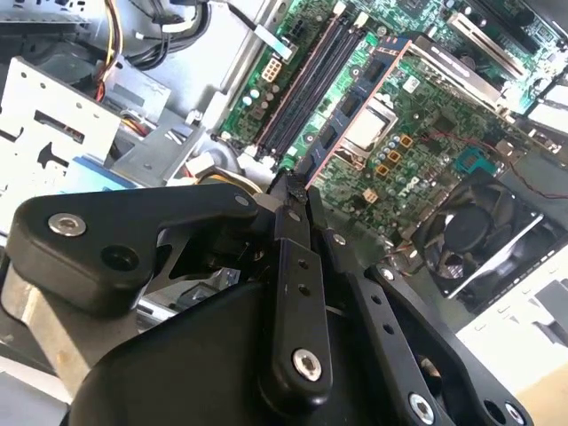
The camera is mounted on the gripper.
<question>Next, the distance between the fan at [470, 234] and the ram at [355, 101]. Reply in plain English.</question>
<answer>Roughly 0.191m in a straight line.</answer>
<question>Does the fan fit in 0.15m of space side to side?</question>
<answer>Yep.</answer>
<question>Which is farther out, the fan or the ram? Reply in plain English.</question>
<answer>The fan, it's more distant.</answer>
